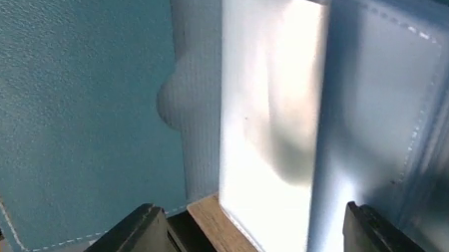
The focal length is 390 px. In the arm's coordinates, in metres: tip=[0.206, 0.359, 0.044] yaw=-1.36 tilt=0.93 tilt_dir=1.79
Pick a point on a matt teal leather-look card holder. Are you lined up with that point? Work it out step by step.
Matt teal leather-look card holder: pixel (78, 29)
Where the gripper would land if lowered vertically: (293, 206)
Error right in the picture ≈ -0.044 m
Error up in the picture ≈ 0.044 m
Picture right, in the arm's axes = (cos(yaw), sin(yaw)) = (cos(-1.36), sin(-1.36)) = (0.209, -0.978)
Picture up, in the arm's axes = (-sin(yaw), cos(yaw)) = (0.978, 0.209)
Move = error right · picture right + error up · picture up = -0.044 · (0.209, -0.978) + 0.044 · (0.978, 0.209) = (0.034, 0.052) m
Target = tip + move = (0.206, 0.359) + (0.034, 0.052) = (0.240, 0.411) m
Distance to move = √(0.034² + 0.052²) = 0.062 m
Lined up (within 0.02 m)? 0.062 ≥ 0.02, so no
